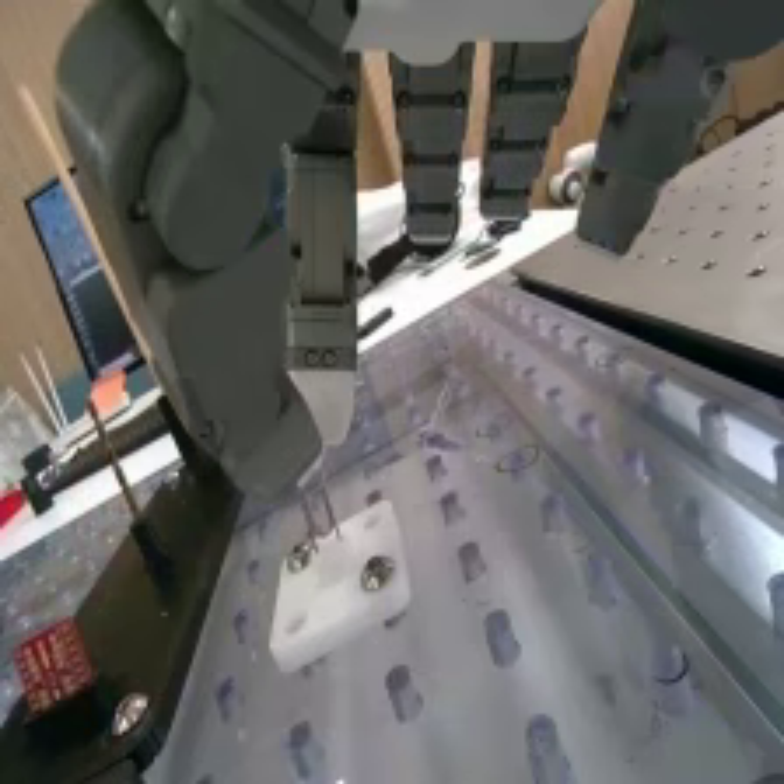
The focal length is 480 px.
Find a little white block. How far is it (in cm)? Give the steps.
Position in the image: (344, 586)
Edge pixels: (274, 616), (402, 544)
Size in the image = √((402 - 274)² + (616 - 544)²) = 147 px
Real size ≈ 4.0 cm
Depth = focal length × real size / size in the image = 480 × 4.0 / 147 = 13.1 cm
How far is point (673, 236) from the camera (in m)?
0.26
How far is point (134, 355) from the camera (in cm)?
98.9
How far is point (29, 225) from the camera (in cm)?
245.8
